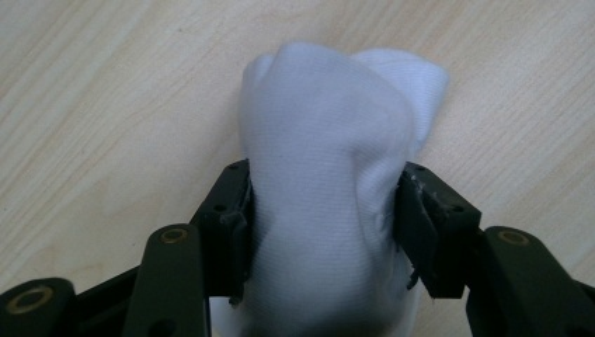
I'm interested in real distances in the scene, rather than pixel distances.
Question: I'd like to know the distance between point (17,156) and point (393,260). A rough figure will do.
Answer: 16 cm

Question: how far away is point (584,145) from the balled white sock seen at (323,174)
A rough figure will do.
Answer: 10 cm

